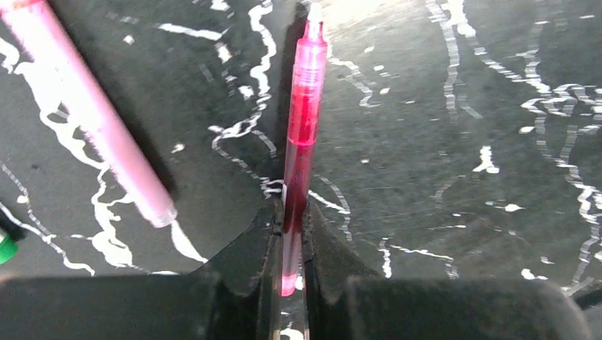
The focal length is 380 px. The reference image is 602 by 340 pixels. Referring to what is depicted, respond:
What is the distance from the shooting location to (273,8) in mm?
113

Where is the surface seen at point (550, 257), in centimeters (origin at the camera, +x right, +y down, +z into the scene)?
(13.6, 4.8, 20.6)

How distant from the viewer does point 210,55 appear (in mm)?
118

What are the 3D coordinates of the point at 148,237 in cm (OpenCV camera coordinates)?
(-6.3, 2.8, 15.5)

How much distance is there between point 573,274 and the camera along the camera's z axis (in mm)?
218

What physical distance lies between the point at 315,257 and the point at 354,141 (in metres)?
0.068

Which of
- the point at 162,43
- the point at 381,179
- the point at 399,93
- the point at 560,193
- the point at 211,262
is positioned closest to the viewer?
the point at 211,262

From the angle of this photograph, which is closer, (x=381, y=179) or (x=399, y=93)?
(x=399, y=93)

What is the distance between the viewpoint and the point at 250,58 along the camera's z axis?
12.0cm

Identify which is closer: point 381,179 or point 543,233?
point 381,179

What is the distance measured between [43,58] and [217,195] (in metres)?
0.073

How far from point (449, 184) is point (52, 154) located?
154 millimetres

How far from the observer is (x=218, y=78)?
0.402ft

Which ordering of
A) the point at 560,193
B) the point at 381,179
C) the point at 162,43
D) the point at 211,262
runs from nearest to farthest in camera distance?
the point at 211,262, the point at 162,43, the point at 381,179, the point at 560,193

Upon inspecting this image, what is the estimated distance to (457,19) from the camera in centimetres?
12.3

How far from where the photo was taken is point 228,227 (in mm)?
159

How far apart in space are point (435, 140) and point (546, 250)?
0.108 meters

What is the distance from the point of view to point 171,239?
0.158 m

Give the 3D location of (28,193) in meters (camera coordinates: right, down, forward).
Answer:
(-0.099, 0.009, 0.135)

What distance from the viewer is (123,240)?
6.07 inches

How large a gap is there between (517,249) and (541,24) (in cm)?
11.7

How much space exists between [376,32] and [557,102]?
0.083 m
